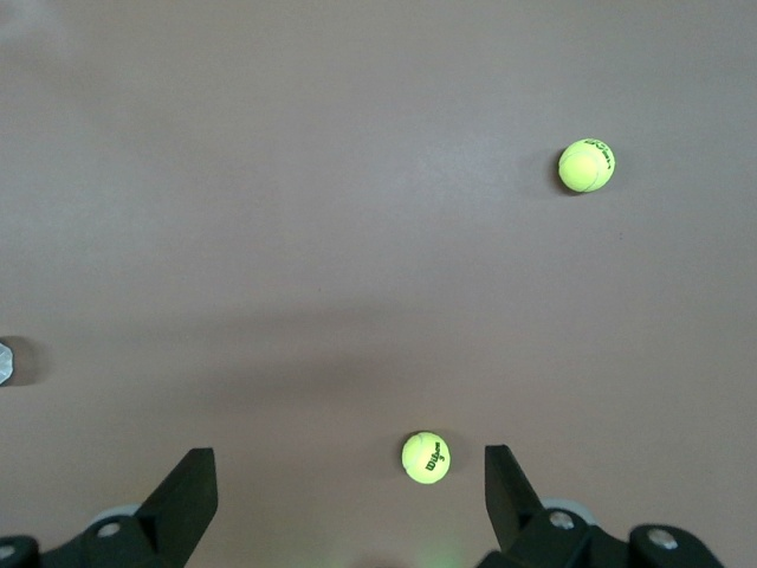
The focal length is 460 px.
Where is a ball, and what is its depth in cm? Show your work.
Position in the image: (587, 160)
Edge pixels: (568, 147), (605, 184)
Apparent size = sqrt((605 - 568)^2 + (184 - 147)^2) = 52 px
True size ≈ 6.6 cm
Depth = focal length * true size / apparent size = 460 * 6.6 / 52 = 58.4 cm
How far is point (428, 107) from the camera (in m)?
0.622
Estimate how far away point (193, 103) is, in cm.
63.1
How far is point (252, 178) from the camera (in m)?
0.642
